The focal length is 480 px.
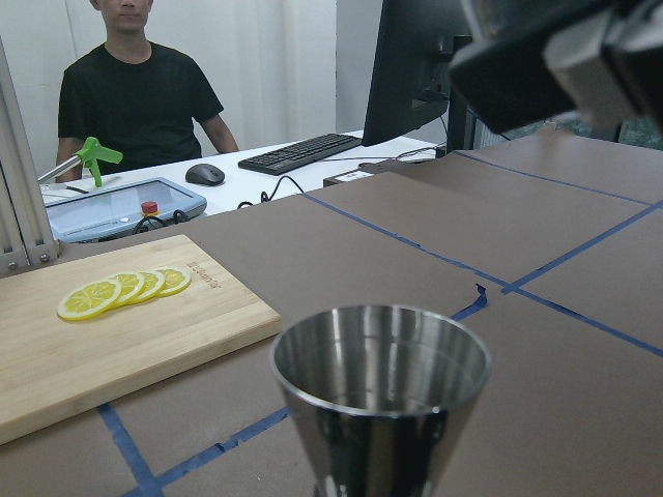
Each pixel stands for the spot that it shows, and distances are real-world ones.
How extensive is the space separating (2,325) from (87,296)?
0.072 metres

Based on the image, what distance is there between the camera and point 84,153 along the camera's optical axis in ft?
3.573

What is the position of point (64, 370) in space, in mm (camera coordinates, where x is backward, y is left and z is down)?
(-373, 208, 92)

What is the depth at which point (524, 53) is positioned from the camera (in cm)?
14.1

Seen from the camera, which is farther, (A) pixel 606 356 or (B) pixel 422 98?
(B) pixel 422 98

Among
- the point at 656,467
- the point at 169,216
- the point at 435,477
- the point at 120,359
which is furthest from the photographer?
the point at 169,216

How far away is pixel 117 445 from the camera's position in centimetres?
32.8

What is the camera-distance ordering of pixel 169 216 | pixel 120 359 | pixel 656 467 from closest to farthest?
pixel 656 467 < pixel 120 359 < pixel 169 216

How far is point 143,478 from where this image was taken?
30.4 cm

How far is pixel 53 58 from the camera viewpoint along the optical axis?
212.5 cm

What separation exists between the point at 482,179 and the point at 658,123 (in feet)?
2.583

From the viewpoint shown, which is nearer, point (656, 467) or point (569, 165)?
point (656, 467)

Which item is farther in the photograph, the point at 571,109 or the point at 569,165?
the point at 569,165

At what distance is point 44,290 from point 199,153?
4.618 feet

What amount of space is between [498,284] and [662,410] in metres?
0.203

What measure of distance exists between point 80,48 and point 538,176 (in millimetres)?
2134

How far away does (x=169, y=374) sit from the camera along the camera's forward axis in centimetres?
38.8

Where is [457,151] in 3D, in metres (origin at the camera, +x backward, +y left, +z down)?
(-1.060, -0.275, -0.219)

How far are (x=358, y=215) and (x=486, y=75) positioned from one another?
56.3cm

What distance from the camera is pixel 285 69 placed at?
2.563 m

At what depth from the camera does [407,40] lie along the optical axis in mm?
931

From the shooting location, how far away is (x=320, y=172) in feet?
4.191

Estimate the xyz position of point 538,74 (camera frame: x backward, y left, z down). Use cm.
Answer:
(-14.4, -6.1, -5.3)
